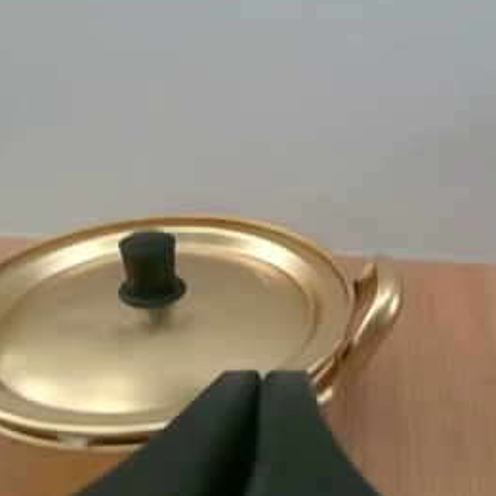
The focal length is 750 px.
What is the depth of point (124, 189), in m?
0.502
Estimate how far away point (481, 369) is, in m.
0.397
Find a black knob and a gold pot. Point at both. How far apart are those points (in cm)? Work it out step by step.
Black knob: at (151, 285), depth ≈ 30.0 cm
Gold pot: at (75, 342), depth ≈ 28.4 cm
Gap across the image ≈ 3.3 cm
Depth gap = 30.0 - 28.4 = 1.6 cm
Distance = √(gap across the image² + depth gap²) = √(3.3² + 1.6²) = 3.7 cm
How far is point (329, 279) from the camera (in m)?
0.333
